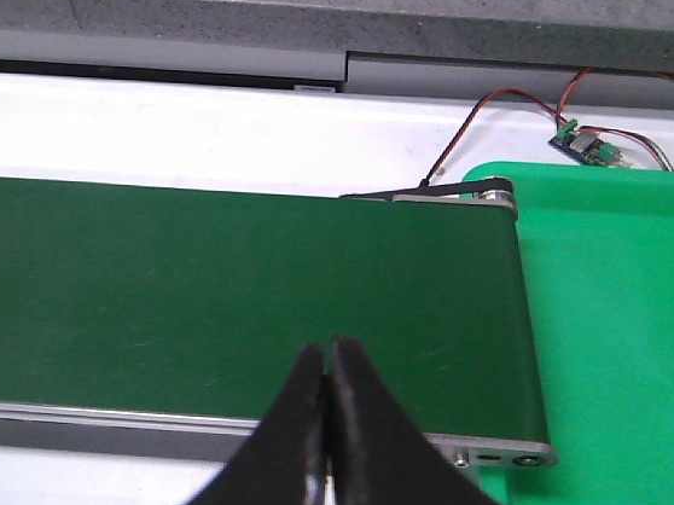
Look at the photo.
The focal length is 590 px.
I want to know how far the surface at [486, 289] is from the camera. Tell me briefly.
Roughly 0.344 metres from the viewpoint.
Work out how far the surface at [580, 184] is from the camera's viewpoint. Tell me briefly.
Close to 0.446 metres.
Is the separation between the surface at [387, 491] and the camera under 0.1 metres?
yep
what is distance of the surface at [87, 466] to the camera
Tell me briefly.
I'd estimate 0.344 metres.
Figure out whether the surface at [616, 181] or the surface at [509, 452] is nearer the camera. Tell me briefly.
Should be the surface at [509, 452].
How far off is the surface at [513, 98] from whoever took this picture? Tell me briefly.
Maybe 0.536 metres.
